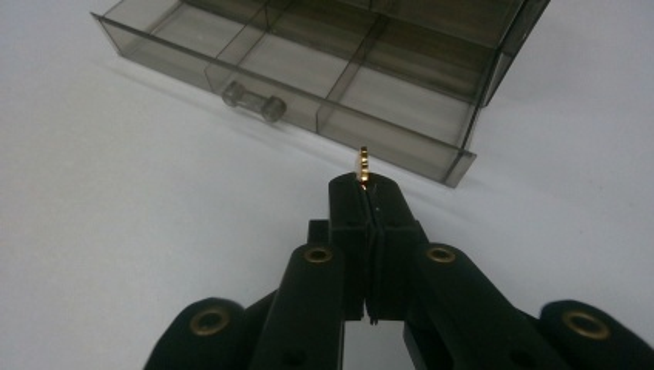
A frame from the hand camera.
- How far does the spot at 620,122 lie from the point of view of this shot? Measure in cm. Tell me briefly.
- Close to 19.6 cm.
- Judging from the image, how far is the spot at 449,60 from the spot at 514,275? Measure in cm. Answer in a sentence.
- The distance is about 12.5 cm.
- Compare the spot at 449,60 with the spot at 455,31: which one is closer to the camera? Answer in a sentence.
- The spot at 455,31 is closest.
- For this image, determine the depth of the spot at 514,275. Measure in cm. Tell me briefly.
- Roughly 15.1 cm from the viewpoint.
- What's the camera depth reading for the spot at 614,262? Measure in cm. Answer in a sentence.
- It's roughly 15.4 cm from the lens.
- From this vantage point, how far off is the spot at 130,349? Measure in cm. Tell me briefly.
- 13.4 cm from the camera.
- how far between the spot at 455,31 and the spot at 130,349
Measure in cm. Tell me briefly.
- Straight line: 21.0 cm.
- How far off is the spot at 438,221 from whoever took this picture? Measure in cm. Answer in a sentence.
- The depth is 16.4 cm.
